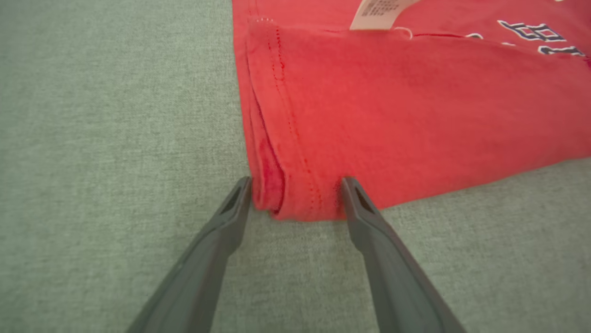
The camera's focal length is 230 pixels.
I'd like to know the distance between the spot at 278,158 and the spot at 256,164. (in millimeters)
11 mm.
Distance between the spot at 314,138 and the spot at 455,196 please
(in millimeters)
72 mm.
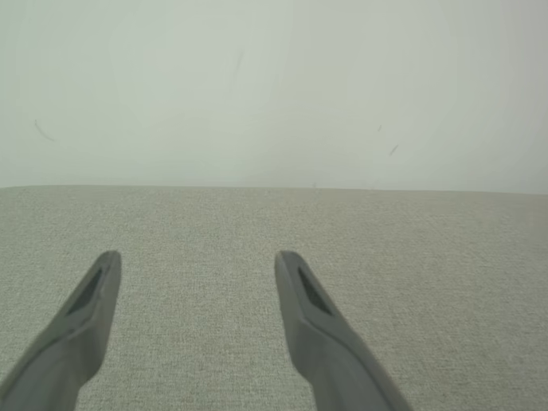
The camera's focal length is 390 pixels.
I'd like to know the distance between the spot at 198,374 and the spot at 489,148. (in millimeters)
635 mm.
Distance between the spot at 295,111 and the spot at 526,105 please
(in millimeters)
356 mm.
